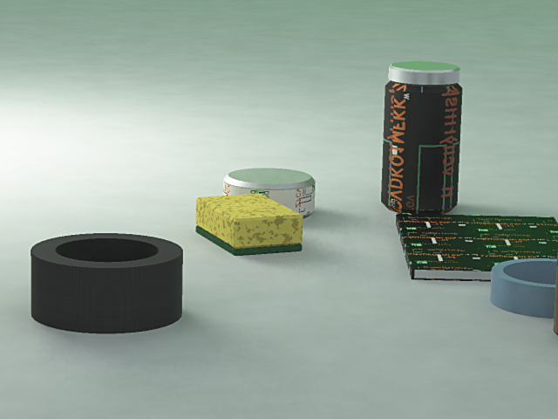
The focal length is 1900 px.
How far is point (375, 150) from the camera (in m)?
2.09
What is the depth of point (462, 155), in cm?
207.5
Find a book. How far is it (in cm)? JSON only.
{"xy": [472, 243], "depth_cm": 161.4}
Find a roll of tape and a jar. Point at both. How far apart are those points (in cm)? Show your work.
Roll of tape: at (106, 285), depth ≈ 134.1 cm
Jar: at (421, 138), depth ≈ 174.6 cm
Difference in the image plane ≈ 27.9 cm
Depth difference = 174.6 - 134.1 = 40.5 cm
Distance = √(difference in the image plane² + depth difference²) = √(27.9² + 40.5²) = 49.2 cm
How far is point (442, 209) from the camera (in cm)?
176.6
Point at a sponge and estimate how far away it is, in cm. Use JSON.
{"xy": [248, 224], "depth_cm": 158.8}
